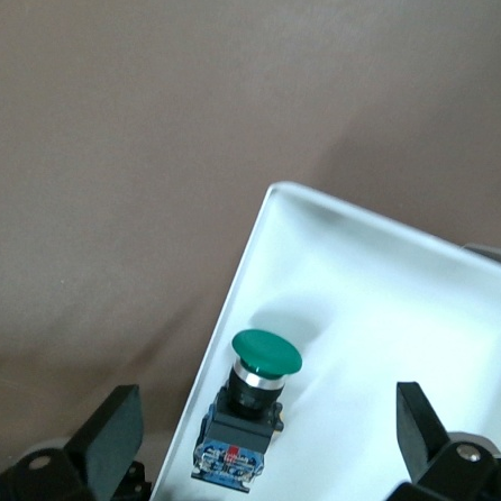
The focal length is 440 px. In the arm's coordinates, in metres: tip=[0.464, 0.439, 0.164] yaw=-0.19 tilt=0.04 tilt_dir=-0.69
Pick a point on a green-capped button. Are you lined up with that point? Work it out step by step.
Green-capped button: at (255, 395)
Where the gripper would land: (273, 284)
Error right in the picture ≈ -0.009 m
Error up in the picture ≈ -0.032 m
Picture right, in the arm's axes = (cos(yaw), sin(yaw)) = (cos(-0.19), sin(-0.19)) = (0.982, -0.189)
Picture up, in the arm's axes = (-sin(yaw), cos(yaw)) = (0.189, 0.982)
Move = error right × picture right + error up × picture up = -0.009 × (0.982, -0.189) + (-0.032) × (0.189, 0.982) = (-0.015, -0.030) m
Target = tip + move = (0.464, 0.439) + (-0.015, -0.030) = (0.449, 0.409) m
Distance to move = √((-0.015)² + (-0.030)²) = 0.034 m
Lined up (within 0.02 m)? 0.034 ≥ 0.02, so no
